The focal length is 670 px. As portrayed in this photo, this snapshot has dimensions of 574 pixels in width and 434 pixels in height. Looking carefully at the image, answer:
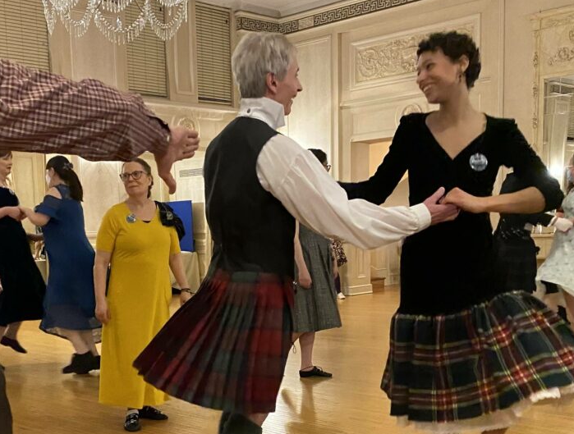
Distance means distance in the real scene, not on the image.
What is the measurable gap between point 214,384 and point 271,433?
142 centimetres

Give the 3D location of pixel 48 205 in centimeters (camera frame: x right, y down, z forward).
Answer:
(-146, -7, 423)

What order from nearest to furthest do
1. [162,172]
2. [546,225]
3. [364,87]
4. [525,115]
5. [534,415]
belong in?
[162,172] → [534,415] → [546,225] → [525,115] → [364,87]

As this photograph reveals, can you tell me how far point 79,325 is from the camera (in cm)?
431

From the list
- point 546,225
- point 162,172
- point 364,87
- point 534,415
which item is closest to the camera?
point 162,172

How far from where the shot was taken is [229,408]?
5.81 ft

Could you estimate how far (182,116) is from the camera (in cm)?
951

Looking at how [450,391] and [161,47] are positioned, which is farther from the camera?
[161,47]

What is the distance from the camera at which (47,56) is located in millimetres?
8426

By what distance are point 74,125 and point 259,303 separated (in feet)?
2.48

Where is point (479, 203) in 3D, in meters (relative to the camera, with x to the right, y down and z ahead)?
(0.53, -0.04, 1.79)

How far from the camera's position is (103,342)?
3.25 metres

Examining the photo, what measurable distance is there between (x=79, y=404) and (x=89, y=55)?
593 cm

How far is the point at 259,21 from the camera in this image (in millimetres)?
10079

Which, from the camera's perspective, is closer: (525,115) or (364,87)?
(525,115)

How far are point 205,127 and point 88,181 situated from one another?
1939mm

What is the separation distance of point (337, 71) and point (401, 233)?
26.2 ft

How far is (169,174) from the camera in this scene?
157cm

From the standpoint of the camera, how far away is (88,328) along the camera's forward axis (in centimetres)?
434

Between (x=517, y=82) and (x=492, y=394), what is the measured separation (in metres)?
6.52

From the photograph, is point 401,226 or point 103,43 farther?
point 103,43

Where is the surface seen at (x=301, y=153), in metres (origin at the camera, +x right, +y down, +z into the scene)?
(0.04, -0.17, 1.76)

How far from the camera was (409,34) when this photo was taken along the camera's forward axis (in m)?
8.60
